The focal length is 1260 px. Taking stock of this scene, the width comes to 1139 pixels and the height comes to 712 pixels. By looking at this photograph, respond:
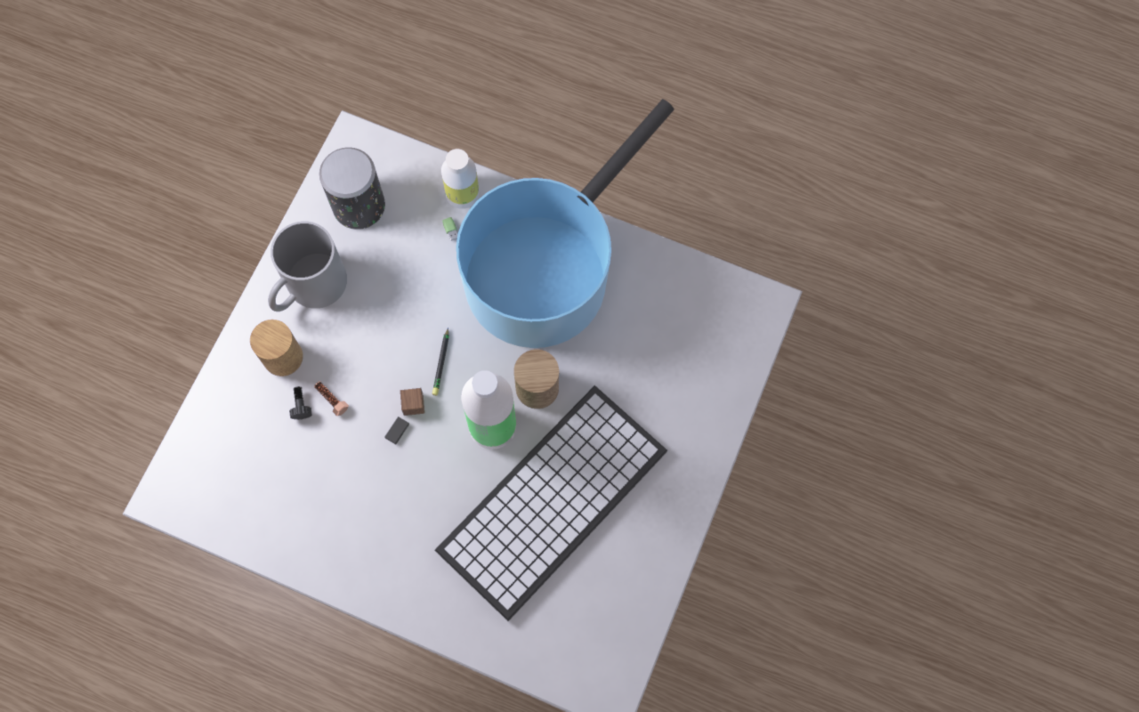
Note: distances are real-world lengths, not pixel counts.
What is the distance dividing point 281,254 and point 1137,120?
1.956m

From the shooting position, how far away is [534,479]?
1631 millimetres

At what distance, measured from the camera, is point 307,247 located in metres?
1.717

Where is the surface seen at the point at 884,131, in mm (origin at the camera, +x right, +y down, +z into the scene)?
(675, -482, 2710)

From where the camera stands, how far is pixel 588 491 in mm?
1627

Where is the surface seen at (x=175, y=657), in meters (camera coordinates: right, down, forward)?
(-0.735, 0.562, 2.355)

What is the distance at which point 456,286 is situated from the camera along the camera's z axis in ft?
5.680

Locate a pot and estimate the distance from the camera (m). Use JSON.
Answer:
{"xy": [542, 252], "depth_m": 1.744}

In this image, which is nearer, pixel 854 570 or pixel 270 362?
pixel 270 362

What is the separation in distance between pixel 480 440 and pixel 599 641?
11.59 inches

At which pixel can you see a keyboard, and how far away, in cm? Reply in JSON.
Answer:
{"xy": [551, 502], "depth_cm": 162.2}

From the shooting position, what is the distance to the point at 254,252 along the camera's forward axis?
8.560 feet

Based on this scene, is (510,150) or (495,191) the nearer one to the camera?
(495,191)

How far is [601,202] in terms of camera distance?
265.1cm

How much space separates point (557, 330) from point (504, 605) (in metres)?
0.358

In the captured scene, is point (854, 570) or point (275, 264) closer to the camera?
point (275, 264)

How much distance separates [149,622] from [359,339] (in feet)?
3.245

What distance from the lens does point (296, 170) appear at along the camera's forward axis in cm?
266.8

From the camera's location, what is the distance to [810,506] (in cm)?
245.5
